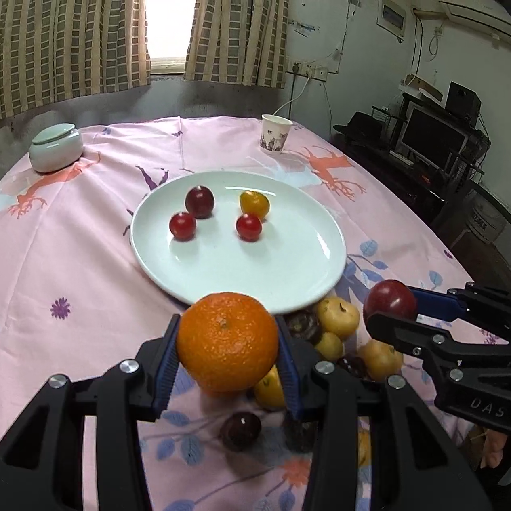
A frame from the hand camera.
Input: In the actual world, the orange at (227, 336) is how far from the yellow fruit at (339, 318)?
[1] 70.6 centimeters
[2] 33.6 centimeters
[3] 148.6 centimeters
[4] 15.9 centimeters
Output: [4]
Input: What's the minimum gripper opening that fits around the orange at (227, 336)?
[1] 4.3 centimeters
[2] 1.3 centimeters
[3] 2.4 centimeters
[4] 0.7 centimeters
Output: [1]
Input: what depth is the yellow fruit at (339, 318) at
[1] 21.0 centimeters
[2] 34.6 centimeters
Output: [1]
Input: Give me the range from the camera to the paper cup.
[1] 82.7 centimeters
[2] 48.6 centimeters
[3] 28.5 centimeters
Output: [2]
